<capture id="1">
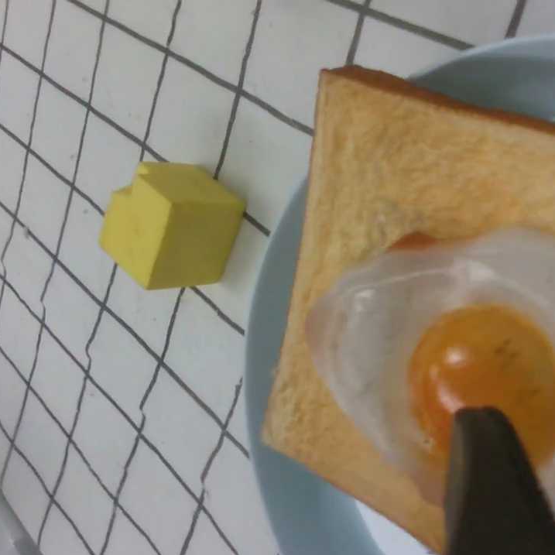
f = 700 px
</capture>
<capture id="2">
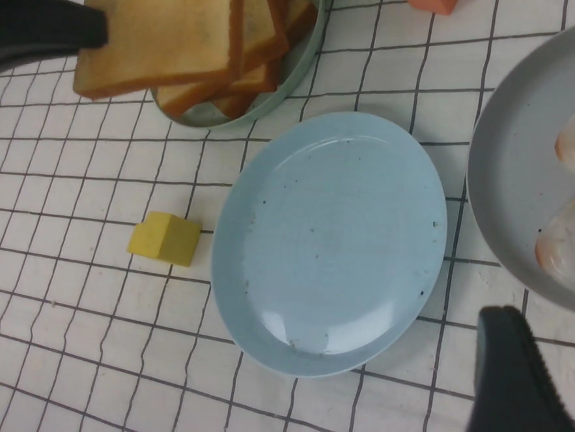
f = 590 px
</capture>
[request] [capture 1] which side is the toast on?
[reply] Right
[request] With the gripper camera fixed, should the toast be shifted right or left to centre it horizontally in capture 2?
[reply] Right
